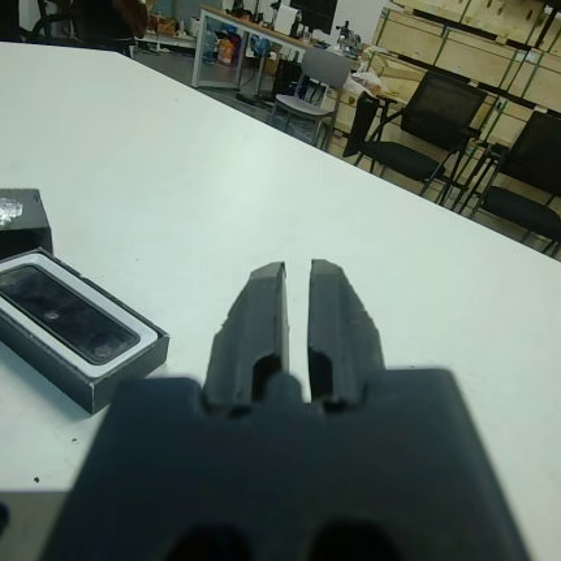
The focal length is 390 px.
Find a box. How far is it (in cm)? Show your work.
Location: (34, 357)
Endpoints: (27, 361), (91, 283)
Size in pixels = sqrt((91 - 27)^2 + (361 - 283)^2) = 101 px
Actual size: about 5.1 cm
Depth = focal length * actual size / size in pixels = 390 * 5.1 / 101 = 19.7 cm
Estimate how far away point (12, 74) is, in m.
0.538
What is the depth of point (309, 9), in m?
3.522
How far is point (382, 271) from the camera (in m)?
0.392
